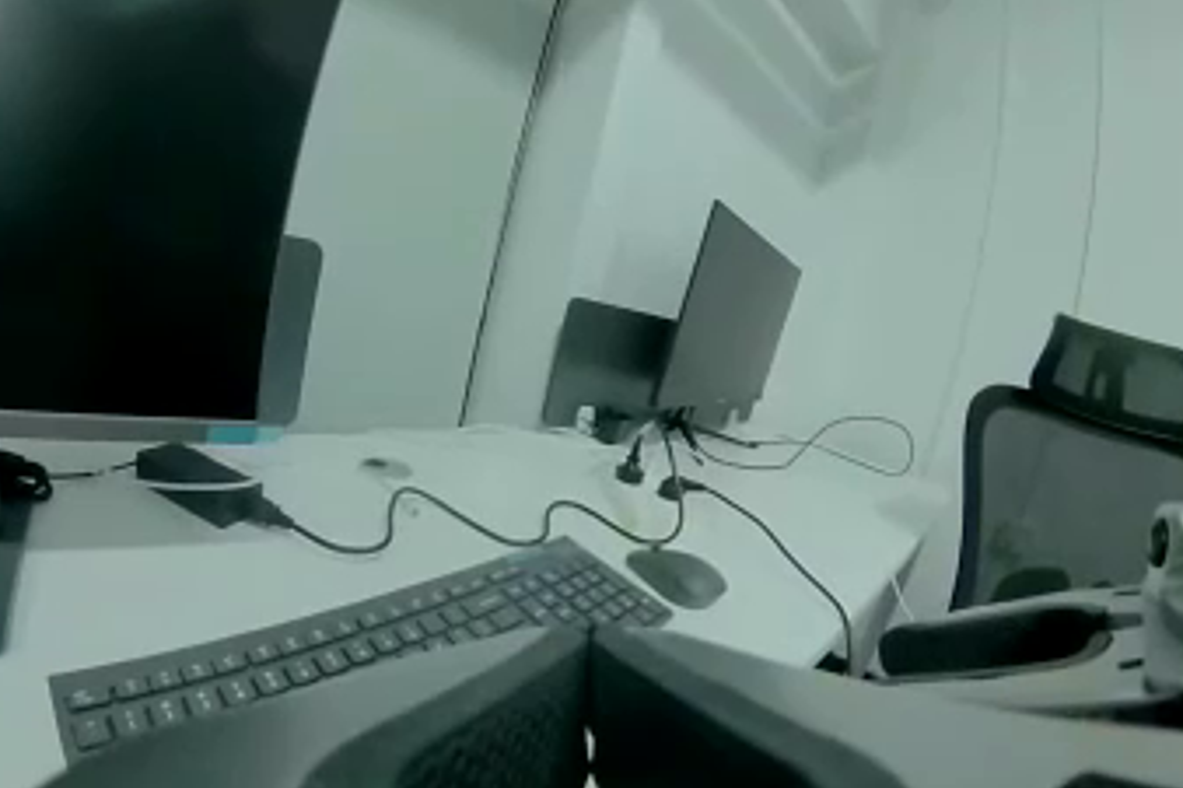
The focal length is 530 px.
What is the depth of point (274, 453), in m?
0.571
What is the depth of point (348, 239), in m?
0.872
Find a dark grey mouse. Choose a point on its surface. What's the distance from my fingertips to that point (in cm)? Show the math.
Where the fingertips would meet: pixel (610, 616), depth ≈ 11.0 cm
Dark grey mouse: pixel (673, 579), depth ≈ 49.6 cm
Forward = object depth - fingertip depth = 49.6 - 11.0 = 38.6 cm
Right of the fingertips ≈ 9.0 cm
Down from the fingertips ≈ 15.0 cm
Total distance = √(forward² + right² + down²) = √(38.6² + 9.0² + 15.0²) = 42.4 cm
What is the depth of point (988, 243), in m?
1.275
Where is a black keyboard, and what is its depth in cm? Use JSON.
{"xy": [348, 653], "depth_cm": 27.8}
